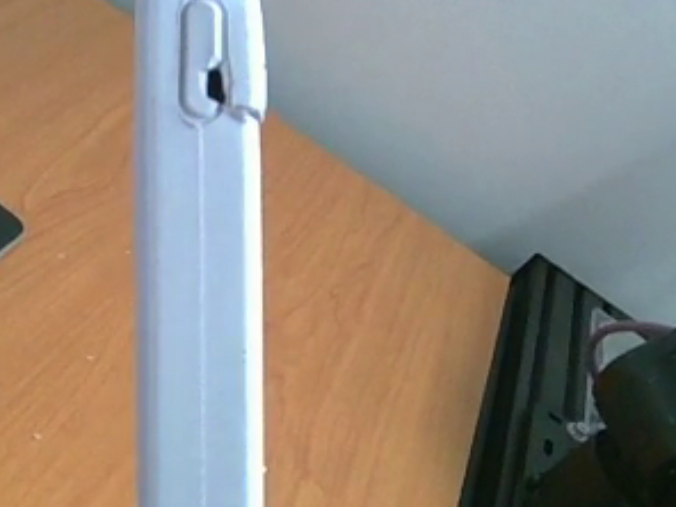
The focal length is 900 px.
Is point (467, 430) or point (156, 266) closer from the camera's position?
point (156, 266)

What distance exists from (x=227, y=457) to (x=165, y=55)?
1.48 inches

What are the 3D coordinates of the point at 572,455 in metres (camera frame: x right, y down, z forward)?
(0.136, 0.120, 0.553)

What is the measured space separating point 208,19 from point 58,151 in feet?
1.730

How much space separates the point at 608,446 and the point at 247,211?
1.591ft

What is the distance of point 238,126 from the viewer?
83mm

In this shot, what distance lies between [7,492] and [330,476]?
19.0cm

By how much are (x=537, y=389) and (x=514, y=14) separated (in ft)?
0.974

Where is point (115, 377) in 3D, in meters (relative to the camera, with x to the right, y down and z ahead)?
(-0.119, 0.067, 0.467)

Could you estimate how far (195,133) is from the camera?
8.2 cm

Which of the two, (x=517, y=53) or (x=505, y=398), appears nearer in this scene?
(x=505, y=398)

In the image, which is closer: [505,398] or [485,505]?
[485,505]

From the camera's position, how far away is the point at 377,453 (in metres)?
0.542

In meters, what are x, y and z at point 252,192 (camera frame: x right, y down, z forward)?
(-0.008, -0.006, 0.083)

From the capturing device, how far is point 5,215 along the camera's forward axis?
498 millimetres

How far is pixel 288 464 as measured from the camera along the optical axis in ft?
1.616

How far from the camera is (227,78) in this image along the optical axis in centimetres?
8.3

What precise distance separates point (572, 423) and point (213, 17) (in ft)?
1.998

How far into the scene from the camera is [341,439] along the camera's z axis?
20.95 inches

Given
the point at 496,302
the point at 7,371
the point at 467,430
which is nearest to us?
the point at 7,371

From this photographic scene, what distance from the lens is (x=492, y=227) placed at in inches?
33.08

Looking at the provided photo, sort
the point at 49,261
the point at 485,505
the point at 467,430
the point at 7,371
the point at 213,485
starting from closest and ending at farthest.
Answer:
1. the point at 213,485
2. the point at 7,371
3. the point at 49,261
4. the point at 485,505
5. the point at 467,430

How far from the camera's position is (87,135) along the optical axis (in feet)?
2.000
